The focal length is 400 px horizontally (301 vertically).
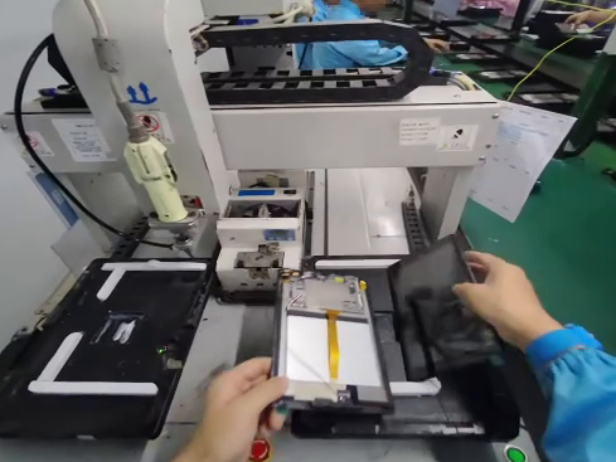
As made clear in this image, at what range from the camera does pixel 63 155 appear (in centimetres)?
56.8

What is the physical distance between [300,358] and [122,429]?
203 mm

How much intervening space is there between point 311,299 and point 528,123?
421 mm

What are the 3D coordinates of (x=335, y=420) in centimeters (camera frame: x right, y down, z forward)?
(2.9, 24.9, 43.4)

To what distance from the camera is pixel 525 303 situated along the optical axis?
0.380 meters

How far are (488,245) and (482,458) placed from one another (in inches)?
14.98

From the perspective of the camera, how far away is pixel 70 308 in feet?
1.931

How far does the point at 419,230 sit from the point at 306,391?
46.6 centimetres

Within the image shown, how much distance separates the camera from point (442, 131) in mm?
507

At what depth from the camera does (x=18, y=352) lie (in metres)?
0.531

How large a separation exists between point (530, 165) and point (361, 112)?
0.832 ft

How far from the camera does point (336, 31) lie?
0.432m

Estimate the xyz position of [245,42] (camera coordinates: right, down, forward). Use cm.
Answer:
(-7.3, -29.9, 44.5)

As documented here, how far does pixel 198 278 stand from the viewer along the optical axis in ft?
2.060

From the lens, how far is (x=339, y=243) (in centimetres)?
76.9

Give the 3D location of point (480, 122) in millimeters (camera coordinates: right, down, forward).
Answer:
(223, -186, 493)

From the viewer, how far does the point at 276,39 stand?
1.445 feet
